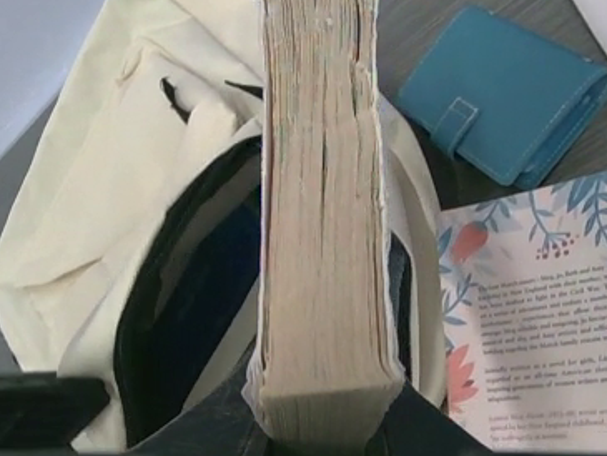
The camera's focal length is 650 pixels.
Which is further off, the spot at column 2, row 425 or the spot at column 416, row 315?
The spot at column 416, row 315.
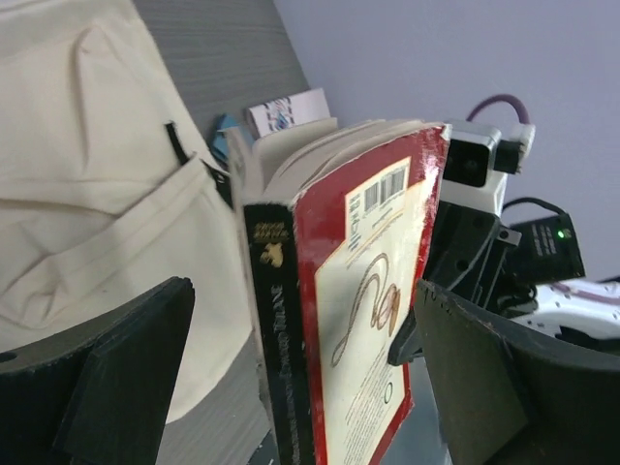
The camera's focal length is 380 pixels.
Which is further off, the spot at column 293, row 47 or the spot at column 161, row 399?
The spot at column 293, row 47.
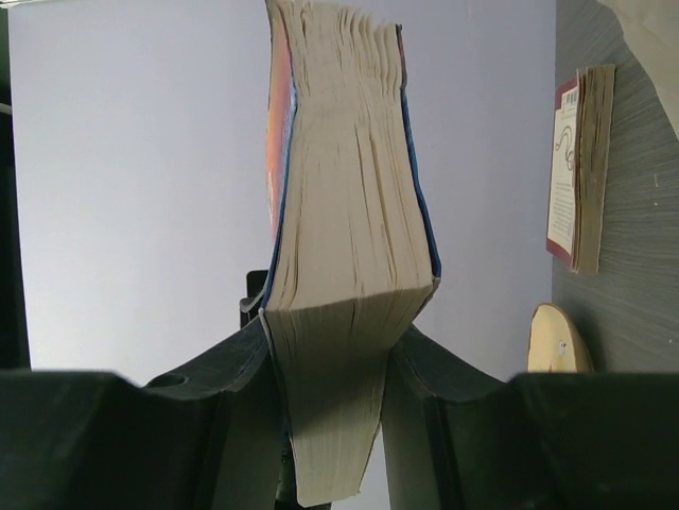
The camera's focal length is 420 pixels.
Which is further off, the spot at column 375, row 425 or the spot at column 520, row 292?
The spot at column 520, row 292.
